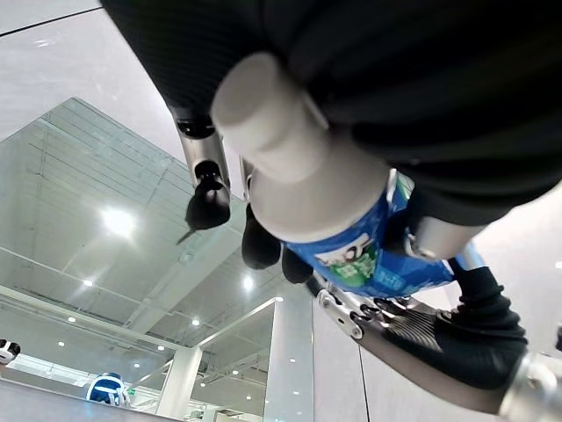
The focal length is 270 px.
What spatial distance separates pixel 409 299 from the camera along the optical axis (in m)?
0.219

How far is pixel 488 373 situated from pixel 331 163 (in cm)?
17.7

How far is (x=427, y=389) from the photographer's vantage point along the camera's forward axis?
0.605 ft

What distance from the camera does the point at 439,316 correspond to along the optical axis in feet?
0.660

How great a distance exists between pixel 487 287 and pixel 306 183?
7.10 inches

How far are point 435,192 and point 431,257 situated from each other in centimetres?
3.4

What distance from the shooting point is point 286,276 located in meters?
0.136

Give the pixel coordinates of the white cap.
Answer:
(295, 163)

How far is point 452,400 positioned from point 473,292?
7.2 cm

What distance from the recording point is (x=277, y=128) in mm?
59

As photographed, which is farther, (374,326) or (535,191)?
(374,326)

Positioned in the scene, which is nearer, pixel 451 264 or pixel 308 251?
pixel 308 251

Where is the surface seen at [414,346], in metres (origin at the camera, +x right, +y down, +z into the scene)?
(0.086, 0.082, 0.187)

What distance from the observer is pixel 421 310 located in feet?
0.680

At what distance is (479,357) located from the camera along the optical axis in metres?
0.171

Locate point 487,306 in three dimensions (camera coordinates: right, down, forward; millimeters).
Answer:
(135, 53, 185)

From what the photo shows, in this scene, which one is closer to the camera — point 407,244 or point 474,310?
point 407,244

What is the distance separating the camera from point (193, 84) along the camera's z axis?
0.065 m
